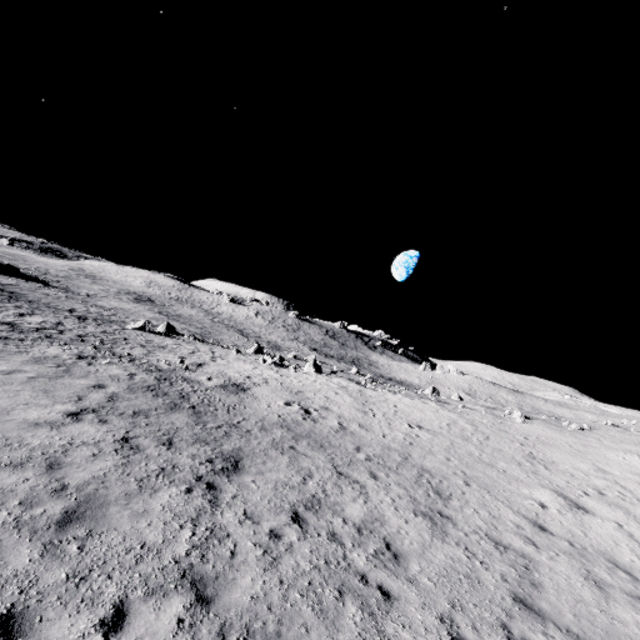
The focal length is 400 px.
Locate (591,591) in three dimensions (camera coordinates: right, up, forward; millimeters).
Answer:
(5459, -5505, 7966)

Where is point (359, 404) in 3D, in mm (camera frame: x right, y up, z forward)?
(2152, -4778, 22063)

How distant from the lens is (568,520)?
11297 mm

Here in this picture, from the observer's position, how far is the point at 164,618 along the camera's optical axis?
479 centimetres

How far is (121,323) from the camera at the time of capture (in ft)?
136

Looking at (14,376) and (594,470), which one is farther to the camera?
(594,470)

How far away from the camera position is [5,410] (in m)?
9.58

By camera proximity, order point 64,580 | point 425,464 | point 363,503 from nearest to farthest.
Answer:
point 64,580 → point 363,503 → point 425,464

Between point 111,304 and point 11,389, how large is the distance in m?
54.1

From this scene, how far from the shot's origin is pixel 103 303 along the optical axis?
58049 millimetres

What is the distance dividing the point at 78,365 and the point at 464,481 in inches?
603

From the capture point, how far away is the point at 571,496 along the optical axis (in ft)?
43.0

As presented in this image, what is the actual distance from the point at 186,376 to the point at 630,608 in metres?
17.4

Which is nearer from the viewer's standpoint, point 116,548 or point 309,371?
point 116,548

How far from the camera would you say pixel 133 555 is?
18.8ft

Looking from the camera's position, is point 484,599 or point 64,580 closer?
point 64,580

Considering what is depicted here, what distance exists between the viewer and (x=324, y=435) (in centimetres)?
1470

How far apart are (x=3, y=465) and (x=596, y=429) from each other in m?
27.6

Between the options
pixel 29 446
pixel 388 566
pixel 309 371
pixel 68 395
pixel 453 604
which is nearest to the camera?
pixel 453 604

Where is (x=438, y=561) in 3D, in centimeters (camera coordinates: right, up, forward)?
(233, -482, 780)

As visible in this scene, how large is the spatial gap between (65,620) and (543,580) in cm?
846

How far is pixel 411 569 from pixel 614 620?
3730 mm

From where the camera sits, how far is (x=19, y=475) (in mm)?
6937
